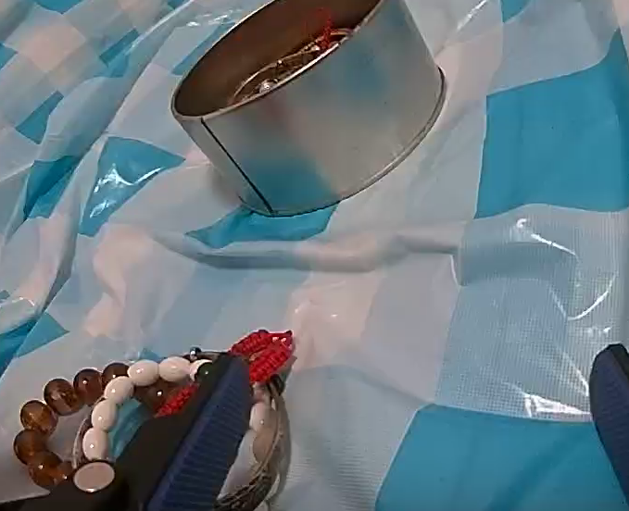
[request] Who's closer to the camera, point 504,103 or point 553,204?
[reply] Point 553,204.
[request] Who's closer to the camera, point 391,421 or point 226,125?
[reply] Point 391,421.
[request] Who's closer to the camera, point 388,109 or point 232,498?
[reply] Point 232,498.
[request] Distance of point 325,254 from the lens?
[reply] 0.173 m.
